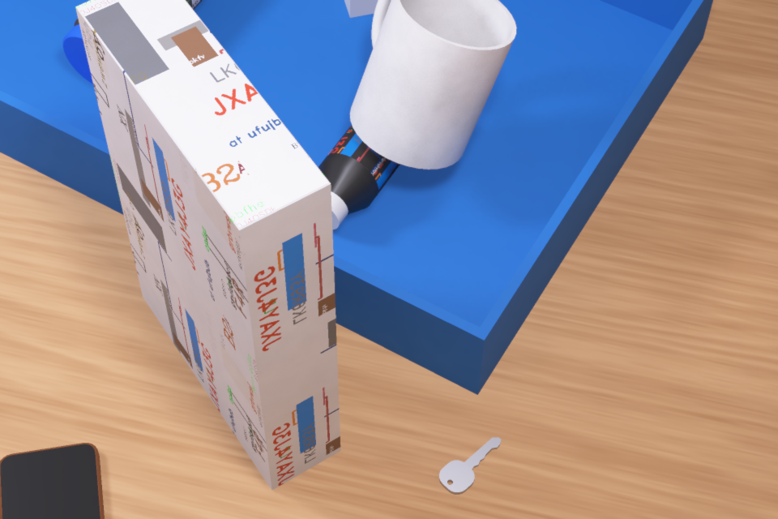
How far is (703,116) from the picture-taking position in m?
1.213

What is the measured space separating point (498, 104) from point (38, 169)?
1.216ft

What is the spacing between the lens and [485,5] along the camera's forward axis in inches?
43.20

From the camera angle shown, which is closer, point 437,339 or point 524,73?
point 437,339

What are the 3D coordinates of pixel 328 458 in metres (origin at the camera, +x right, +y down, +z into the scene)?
(-0.042, 0.138, 1.035)

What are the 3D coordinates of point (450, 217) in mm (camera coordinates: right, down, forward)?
(47, -32, 1149)

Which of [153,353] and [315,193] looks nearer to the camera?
[315,193]

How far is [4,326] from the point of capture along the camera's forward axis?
109.3cm

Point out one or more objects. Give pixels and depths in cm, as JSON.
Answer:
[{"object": "key", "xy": [464, 469], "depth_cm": 102.7}]

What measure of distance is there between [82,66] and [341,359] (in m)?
0.332

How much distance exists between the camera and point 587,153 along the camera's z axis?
1186 mm

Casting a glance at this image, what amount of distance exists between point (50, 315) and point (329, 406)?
24.9cm

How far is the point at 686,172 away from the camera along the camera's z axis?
118.0cm

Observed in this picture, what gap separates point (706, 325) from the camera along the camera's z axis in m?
1.099

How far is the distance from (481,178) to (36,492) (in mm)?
414

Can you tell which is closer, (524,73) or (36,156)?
(36,156)

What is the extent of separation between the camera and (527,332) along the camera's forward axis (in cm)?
109.5

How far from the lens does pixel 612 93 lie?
1.222 meters
